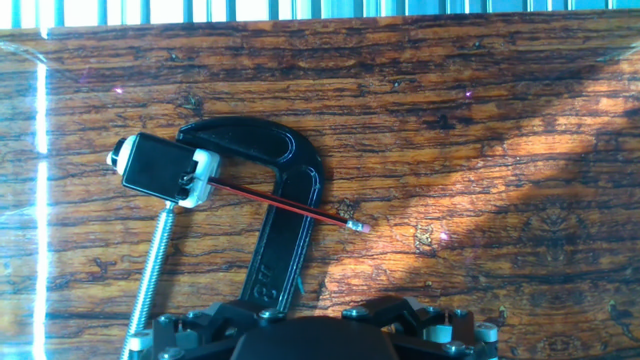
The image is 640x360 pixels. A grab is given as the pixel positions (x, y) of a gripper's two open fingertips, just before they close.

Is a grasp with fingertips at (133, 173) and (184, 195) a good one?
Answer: No

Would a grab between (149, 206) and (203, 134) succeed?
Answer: Yes

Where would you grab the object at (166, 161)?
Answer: [[248, 207], [258, 175]]

